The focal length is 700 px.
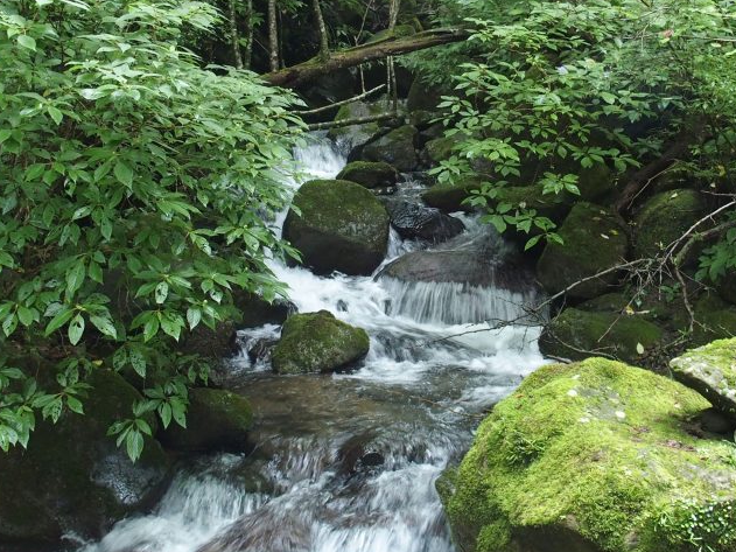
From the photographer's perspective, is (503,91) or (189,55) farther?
(503,91)

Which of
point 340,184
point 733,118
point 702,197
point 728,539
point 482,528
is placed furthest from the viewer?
point 340,184

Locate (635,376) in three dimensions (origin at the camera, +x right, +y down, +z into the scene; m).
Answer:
(1.60, 0.59, 4.15)

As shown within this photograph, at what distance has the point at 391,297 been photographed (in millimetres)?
8559

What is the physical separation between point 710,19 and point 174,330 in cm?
448

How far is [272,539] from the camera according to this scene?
15.5ft

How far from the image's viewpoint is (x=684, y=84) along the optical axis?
18.2ft

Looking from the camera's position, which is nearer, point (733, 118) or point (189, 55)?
point (189, 55)

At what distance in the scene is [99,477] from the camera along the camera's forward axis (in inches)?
201

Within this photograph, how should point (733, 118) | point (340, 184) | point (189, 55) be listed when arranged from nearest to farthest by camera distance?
1. point (189, 55)
2. point (733, 118)
3. point (340, 184)

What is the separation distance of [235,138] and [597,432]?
2.72m

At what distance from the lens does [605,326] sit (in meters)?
6.59

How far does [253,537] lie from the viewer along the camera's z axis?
4795mm

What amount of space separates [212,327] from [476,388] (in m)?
3.13

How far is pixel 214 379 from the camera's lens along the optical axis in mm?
6738

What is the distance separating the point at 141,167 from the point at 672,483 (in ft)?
10.7

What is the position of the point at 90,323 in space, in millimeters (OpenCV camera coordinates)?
(-2223, 372, 5721)

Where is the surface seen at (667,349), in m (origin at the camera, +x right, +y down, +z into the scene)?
(2.68, 0.65, 6.18)

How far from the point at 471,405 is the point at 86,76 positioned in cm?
417

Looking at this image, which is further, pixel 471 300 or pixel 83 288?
pixel 471 300

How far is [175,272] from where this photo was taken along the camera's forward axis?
4.20m

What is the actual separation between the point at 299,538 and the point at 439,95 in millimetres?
9338

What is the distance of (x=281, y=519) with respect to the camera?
16.0 feet
